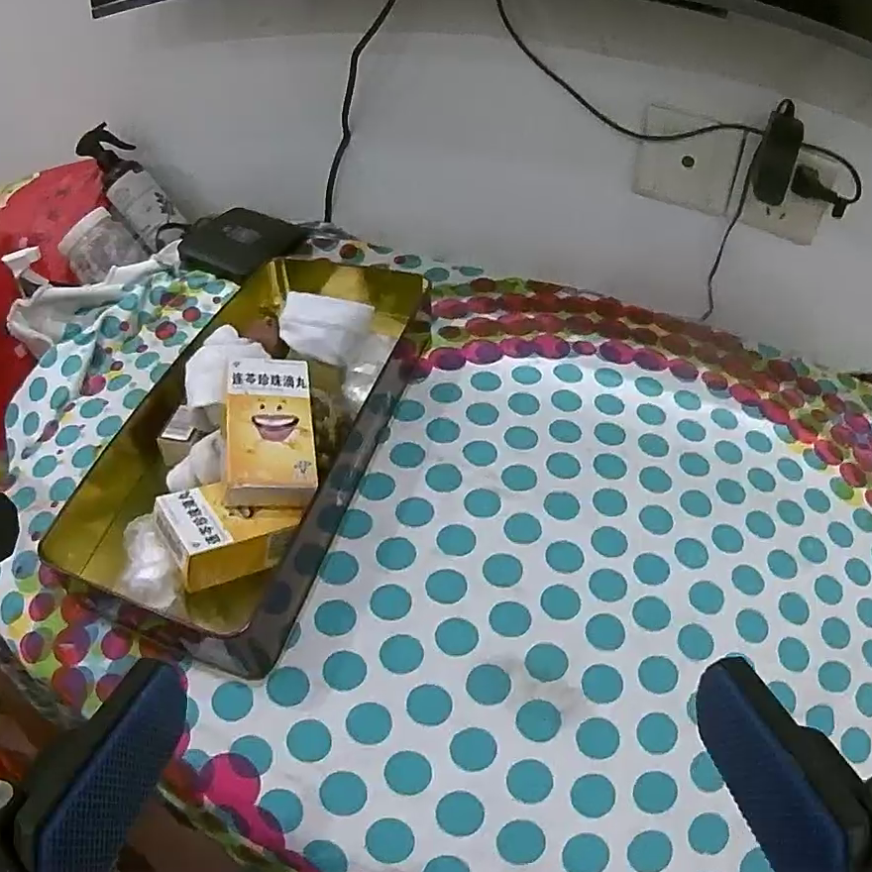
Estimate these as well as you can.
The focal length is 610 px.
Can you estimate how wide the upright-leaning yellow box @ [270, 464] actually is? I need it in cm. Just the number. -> 5.0
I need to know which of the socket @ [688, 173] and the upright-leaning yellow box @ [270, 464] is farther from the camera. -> socket
